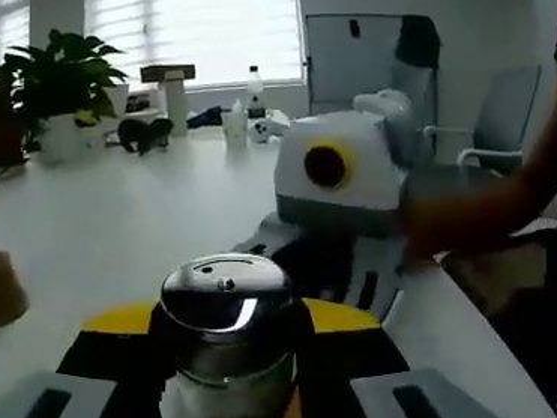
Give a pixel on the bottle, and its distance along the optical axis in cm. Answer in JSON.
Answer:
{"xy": [225, 348], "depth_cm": 8.4}

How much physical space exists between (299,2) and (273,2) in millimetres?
192

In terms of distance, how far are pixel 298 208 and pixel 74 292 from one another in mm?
194

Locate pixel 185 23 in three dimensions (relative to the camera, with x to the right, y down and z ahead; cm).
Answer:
(-65.8, -135.2, 194.9)

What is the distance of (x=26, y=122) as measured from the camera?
580mm

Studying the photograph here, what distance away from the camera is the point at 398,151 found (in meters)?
0.17

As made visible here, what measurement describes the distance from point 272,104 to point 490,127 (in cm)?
147.6

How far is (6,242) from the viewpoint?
27.4 centimetres

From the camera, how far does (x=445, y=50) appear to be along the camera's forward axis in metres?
1.93

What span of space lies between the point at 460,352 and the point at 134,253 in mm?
287

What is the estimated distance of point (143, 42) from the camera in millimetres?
1983

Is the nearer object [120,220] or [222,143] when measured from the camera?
[120,220]

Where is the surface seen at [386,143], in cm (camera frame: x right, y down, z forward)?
(5.6, -3.2, 15.3)

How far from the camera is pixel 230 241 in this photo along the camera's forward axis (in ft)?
1.02

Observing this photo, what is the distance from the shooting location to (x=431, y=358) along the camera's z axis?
0.16 meters

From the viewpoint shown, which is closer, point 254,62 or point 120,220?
point 120,220

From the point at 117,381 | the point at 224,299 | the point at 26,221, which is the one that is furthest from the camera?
the point at 26,221

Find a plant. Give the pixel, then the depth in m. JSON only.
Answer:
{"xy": [51, 84], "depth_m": 0.594}

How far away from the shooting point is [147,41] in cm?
198.2
